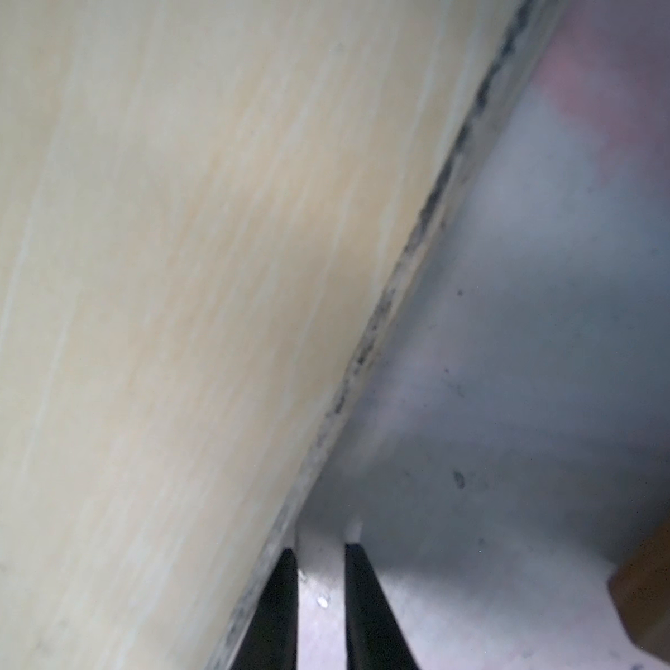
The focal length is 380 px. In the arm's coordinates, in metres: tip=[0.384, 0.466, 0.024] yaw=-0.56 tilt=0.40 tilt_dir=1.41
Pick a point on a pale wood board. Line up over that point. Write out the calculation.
Pale wood board: pixel (96, 203)
Spot straight below the gripper: (314, 559)
Offset right in the picture ≈ -0.041 m
Offset up in the picture ≈ 0.078 m
Picture right, in the arm's axes = (cos(yaw), sin(yaw)) = (cos(-0.56), sin(-0.56)) = (0.847, -0.531)
Picture up, in the arm's axes = (-sin(yaw), cos(yaw)) = (0.531, 0.847)
Move = offset right · picture right + offset up · picture up = -0.041 · (0.847, -0.531) + 0.078 · (0.531, 0.847) = (0.007, 0.088) m
Target = tip + move = (0.384, 0.466) + (0.007, 0.088) = (0.391, 0.554) m
Distance to move = √(0.007² + 0.088²) = 0.088 m
Lined up before the move (within 0.02 m)? 0.088 ≥ 0.02, so no
